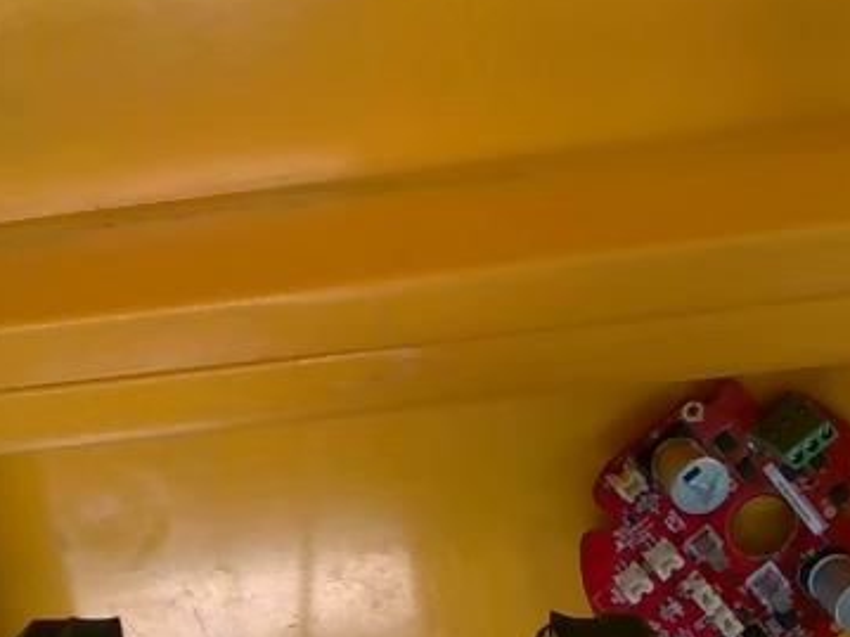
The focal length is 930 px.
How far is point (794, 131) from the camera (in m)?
0.235
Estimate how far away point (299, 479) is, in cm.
27.6
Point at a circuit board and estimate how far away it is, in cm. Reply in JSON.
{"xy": [702, 586], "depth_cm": 26.4}
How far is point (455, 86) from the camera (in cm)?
24.0
